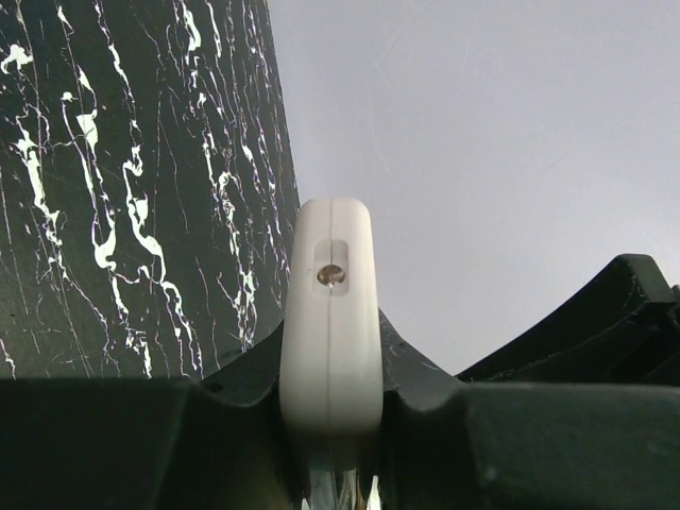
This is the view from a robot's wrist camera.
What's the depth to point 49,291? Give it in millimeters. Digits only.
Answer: 214
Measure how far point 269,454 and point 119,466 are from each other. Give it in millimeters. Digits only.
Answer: 39
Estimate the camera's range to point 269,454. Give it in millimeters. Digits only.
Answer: 66
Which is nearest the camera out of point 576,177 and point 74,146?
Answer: point 74,146
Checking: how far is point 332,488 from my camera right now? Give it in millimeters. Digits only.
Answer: 79
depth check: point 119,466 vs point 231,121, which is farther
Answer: point 231,121
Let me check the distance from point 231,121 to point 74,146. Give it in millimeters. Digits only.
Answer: 230
